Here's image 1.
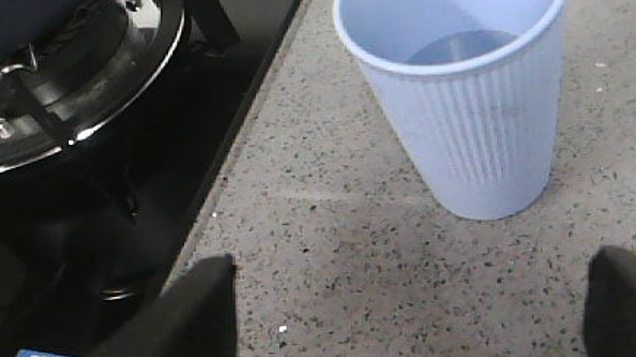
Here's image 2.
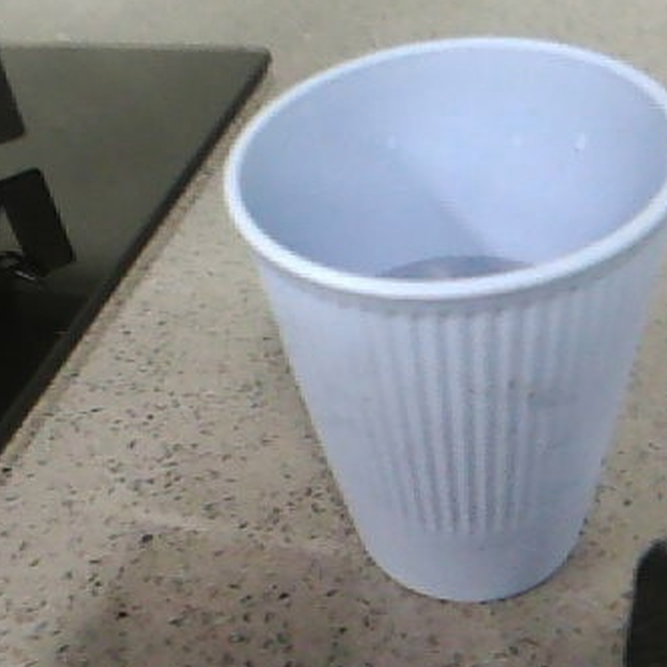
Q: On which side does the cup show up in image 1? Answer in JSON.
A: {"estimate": "right"}
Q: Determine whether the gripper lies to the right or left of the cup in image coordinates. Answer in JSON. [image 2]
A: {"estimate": "left"}
